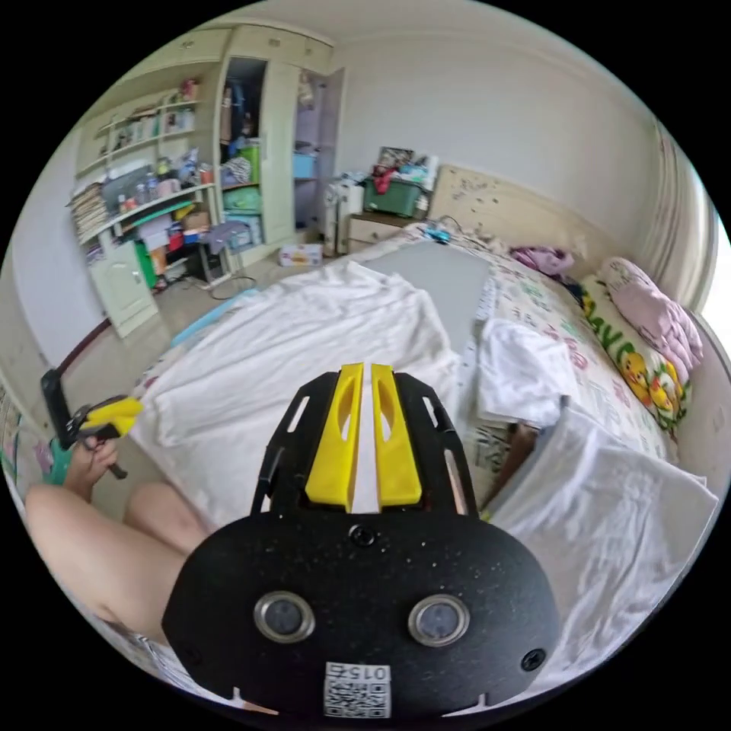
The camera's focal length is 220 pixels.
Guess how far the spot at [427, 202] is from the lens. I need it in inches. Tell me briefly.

64.4 inches, roughly.

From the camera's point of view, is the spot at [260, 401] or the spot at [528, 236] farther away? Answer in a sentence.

The spot at [528, 236] is the more distant one.

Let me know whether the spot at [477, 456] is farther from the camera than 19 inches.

No

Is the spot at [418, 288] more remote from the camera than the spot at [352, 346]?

Yes

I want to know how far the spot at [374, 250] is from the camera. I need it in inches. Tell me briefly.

39.5 inches.

